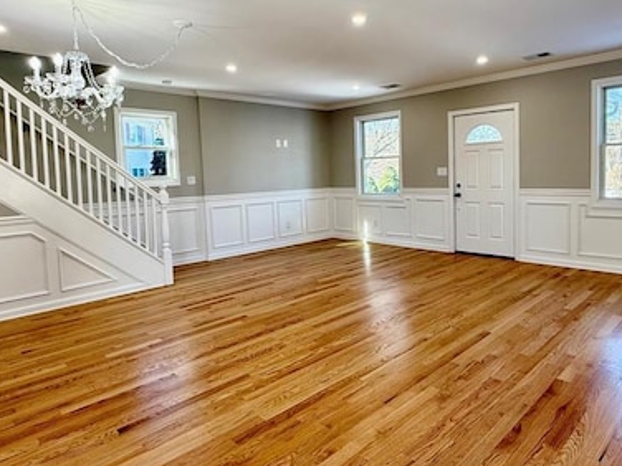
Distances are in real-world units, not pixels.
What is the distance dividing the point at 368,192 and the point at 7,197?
5013mm

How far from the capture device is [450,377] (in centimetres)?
261

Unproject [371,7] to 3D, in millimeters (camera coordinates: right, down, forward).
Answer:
(476, -1738, 3166)

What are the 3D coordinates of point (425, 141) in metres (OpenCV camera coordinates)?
(1.80, -1.43, 6.43)

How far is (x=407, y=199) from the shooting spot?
6.83 metres

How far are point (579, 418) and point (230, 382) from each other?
194 cm

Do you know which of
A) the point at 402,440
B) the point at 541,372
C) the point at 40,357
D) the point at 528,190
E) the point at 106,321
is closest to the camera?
the point at 402,440

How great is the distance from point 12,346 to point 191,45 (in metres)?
2.90

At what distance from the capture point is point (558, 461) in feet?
6.02

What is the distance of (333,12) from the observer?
10.8 feet

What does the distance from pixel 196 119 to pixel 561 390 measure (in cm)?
574

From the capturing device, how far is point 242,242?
7.03m

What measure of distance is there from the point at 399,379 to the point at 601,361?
1313mm

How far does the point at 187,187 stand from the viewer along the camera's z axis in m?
6.50

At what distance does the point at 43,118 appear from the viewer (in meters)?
4.33

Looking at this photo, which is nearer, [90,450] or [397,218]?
[90,450]

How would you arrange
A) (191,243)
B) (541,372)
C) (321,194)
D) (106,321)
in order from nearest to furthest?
(541,372) → (106,321) → (191,243) → (321,194)

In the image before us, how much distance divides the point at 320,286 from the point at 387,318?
49.8 inches

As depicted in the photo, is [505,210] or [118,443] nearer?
[118,443]

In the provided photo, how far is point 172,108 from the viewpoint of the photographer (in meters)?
6.24

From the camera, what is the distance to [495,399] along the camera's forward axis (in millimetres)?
2342

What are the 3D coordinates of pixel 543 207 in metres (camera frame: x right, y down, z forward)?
(2.97, -0.33, 5.19)
